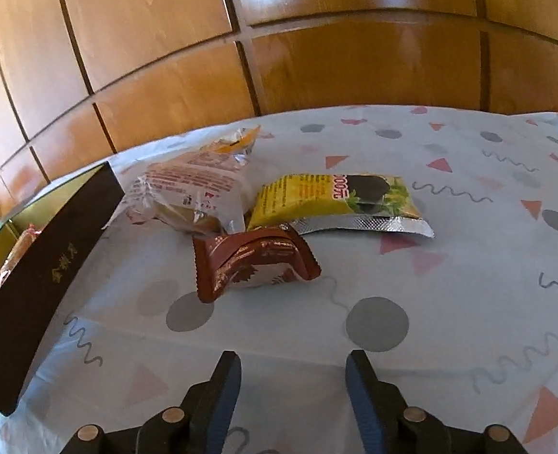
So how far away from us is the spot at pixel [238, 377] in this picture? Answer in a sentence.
I'd estimate 106 mm.

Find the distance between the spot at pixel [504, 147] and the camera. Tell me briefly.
Roughly 264 mm.

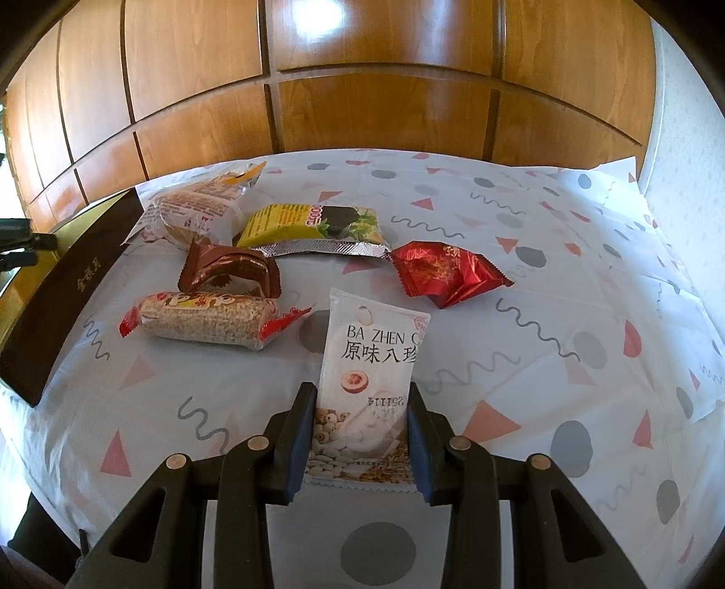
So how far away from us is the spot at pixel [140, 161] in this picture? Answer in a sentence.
I'd estimate 454 mm.

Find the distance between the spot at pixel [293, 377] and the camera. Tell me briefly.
Roughly 131 mm.

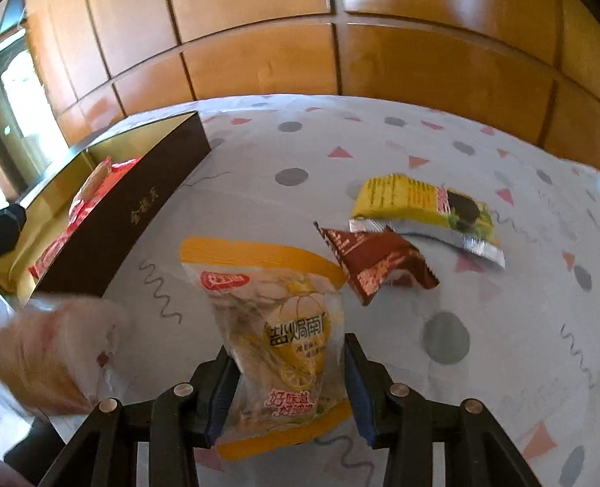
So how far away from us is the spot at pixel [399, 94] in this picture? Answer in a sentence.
I'd estimate 385 mm.

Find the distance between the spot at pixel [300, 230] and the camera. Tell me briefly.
Roughly 187 mm.

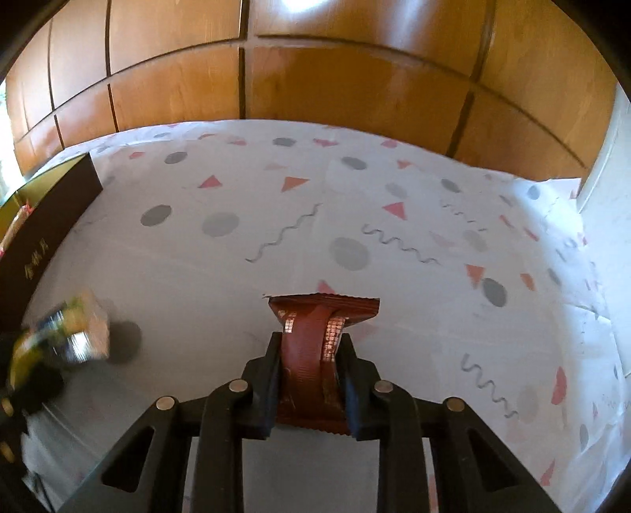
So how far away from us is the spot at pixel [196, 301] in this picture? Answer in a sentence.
I'd estimate 134 mm.

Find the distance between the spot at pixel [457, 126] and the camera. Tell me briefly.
Roughly 302 mm.

